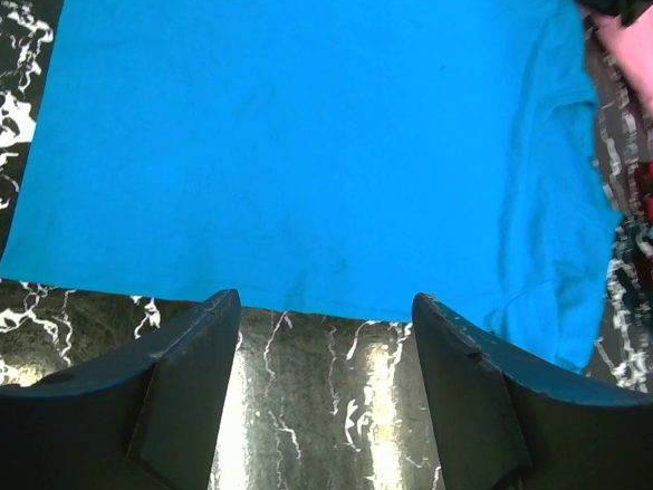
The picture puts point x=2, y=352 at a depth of 27.0 centimetres.
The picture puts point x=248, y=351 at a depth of 32.8 centimetres.
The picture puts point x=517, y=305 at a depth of 42.9 centimetres.
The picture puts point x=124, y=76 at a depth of 33.9 centimetres.
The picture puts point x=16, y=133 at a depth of 30.2 centimetres.
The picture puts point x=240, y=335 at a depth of 32.9 centimetres.
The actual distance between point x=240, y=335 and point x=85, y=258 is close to 12.0 centimetres.
